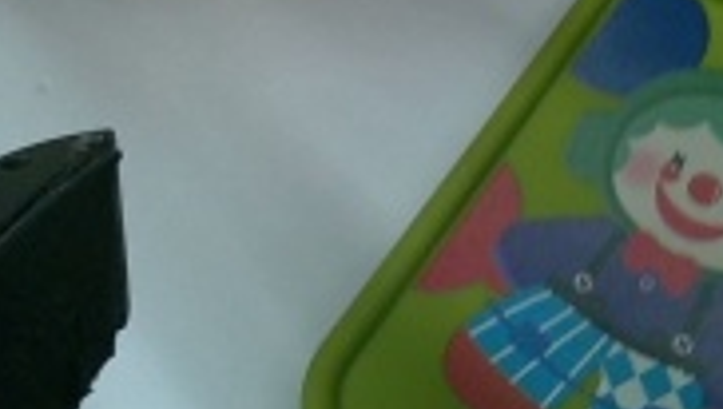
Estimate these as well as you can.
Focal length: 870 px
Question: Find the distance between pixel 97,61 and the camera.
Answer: Depth: 7.3 in.

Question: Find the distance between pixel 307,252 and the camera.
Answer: Depth: 6.4 in.

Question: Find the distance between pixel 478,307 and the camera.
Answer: Depth: 5.7 in.

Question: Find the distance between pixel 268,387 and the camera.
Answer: Depth: 6.1 in.

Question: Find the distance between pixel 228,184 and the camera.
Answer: Depth: 6.7 in.

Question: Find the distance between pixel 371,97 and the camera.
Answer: Depth: 6.8 in.

